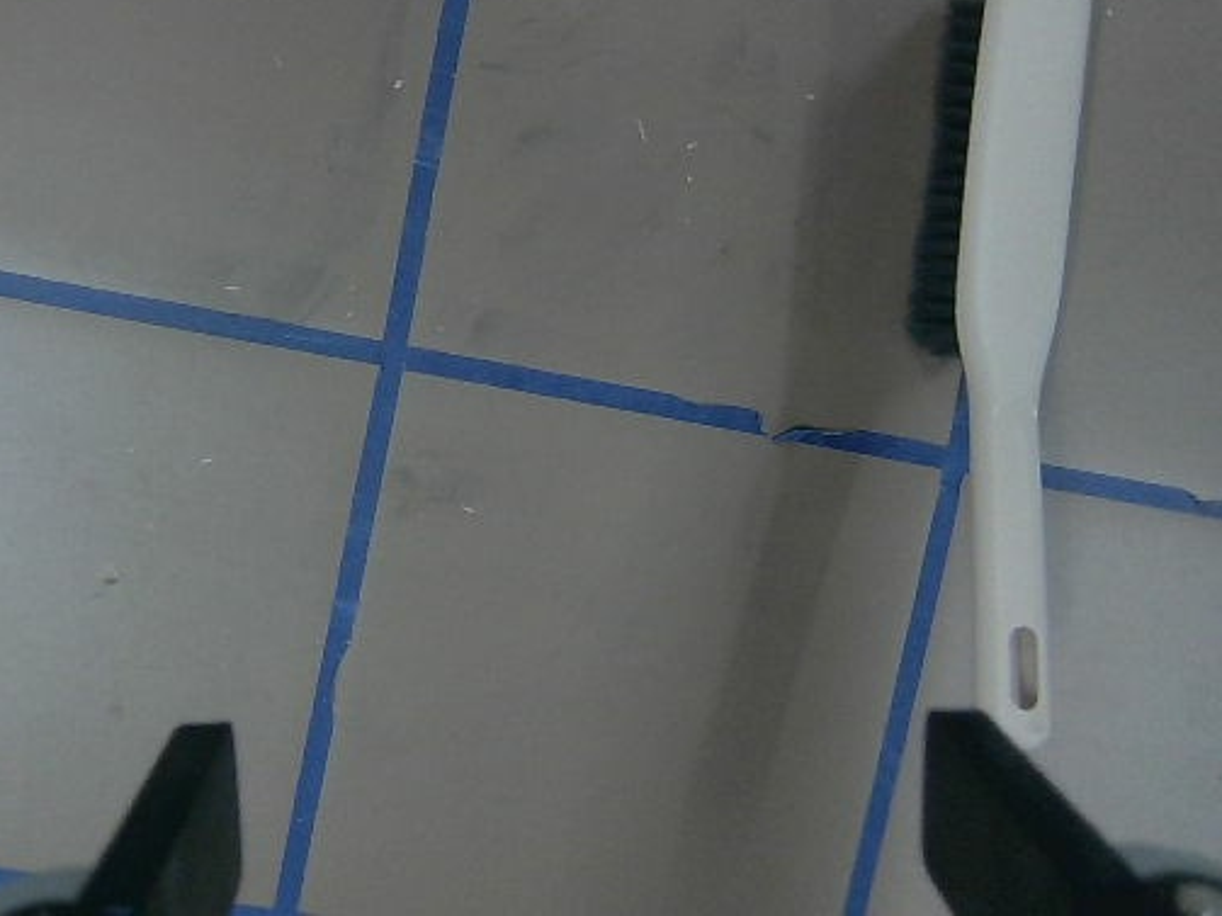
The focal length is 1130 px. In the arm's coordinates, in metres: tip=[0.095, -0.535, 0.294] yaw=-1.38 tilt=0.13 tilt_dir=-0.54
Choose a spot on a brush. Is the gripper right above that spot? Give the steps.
Brush: at (1014, 52)
Where the gripper would land: (464, 474)
Offset right in the image ~ 0.199 m
Offset up in the image ~ 0.153 m
Image right, in the arm's axes = (cos(yaw), sin(yaw)) = (cos(-1.38), sin(-1.38)) = (0.190, -0.982)
Image up, in the arm's axes = (-sin(yaw), cos(yaw)) = (0.982, 0.190)
Move = offset right * image right + offset up * image up = 0.199 * (0.190, -0.982) + 0.153 * (0.982, 0.190) = (0.188, -0.166) m
Target = tip + move = (0.095, -0.535) + (0.188, -0.166) = (0.283, -0.701) m
Distance to move = sqrt(0.188**2 + (-0.166)**2) = 0.251 m
Lined up (within 0.02 m)? 0.251 >= 0.02, so no
